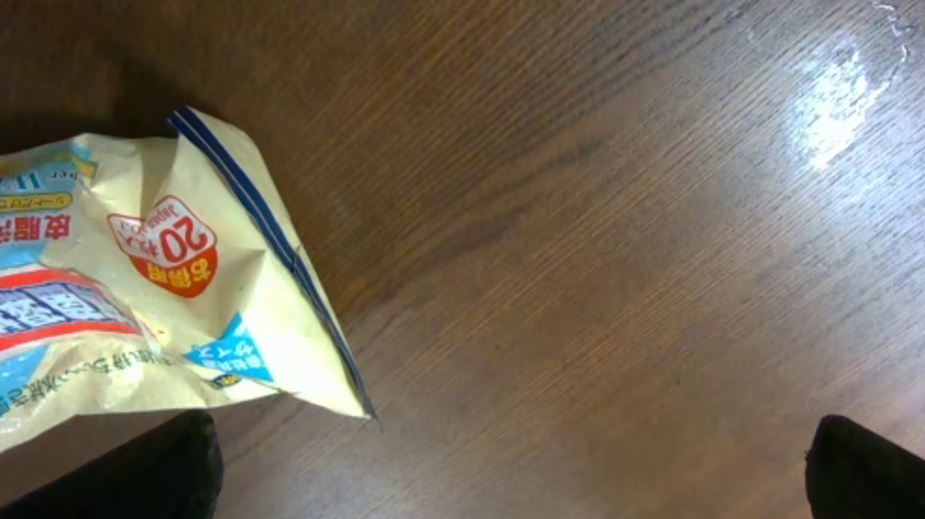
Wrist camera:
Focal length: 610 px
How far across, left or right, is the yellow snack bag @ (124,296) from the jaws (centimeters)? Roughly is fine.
Left 12 centimeters.
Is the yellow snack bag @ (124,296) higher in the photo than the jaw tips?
Yes.
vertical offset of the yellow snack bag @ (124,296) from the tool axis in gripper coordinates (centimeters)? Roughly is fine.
Down 3 centimeters.
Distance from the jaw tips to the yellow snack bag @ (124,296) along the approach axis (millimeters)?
90 millimeters.
